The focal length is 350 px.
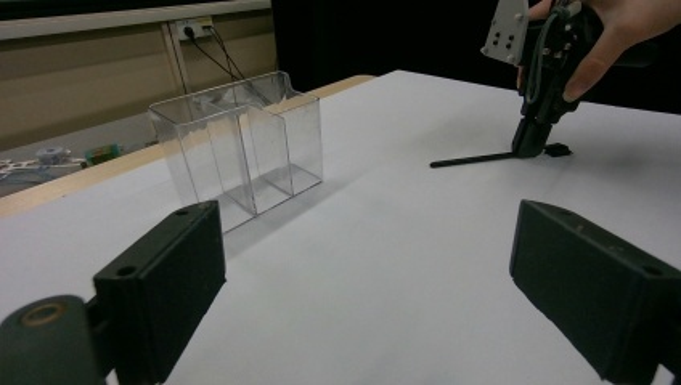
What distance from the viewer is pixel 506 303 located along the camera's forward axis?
0.22m

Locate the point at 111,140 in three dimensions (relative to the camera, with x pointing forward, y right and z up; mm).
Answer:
(1951, -1290, 293)

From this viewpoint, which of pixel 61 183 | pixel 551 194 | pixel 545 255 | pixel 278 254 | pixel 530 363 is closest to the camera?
pixel 545 255

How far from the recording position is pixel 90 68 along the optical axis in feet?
4.30

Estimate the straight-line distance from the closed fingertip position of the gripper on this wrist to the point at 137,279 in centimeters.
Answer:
7.0

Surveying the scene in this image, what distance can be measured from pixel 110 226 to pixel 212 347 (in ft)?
0.57

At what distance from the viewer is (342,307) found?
0.738 feet

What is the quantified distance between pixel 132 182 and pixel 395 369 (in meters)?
0.33

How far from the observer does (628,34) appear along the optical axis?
0.29 meters

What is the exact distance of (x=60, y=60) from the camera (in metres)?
1.24

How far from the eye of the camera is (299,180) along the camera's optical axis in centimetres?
32.9

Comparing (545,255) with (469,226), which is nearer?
(545,255)

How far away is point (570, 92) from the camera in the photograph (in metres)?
0.31

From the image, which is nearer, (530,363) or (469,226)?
(530,363)

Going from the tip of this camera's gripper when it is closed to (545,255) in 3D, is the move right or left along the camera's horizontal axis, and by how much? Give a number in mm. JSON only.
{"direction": "right", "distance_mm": 41}

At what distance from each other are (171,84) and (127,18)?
1.009 feet

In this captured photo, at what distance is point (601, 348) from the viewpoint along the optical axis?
0.07 meters

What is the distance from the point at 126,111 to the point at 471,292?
1639mm

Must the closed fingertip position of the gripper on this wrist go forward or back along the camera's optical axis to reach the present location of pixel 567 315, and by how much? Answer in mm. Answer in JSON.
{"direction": "back", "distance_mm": 34}

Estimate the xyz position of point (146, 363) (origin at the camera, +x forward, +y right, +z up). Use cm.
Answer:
(6.5, -3.6, -3.2)

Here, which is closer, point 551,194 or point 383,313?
point 383,313

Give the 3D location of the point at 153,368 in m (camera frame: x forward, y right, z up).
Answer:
(0.065, -0.035, -0.033)

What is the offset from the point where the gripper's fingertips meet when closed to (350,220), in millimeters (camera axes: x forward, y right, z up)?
(187, -1, -17)

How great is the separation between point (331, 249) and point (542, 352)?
0.15 m

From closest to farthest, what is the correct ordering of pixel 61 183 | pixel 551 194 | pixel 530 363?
1. pixel 530 363
2. pixel 551 194
3. pixel 61 183

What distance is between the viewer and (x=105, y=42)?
1.31 meters

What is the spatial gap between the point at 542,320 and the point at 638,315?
6.91 inches
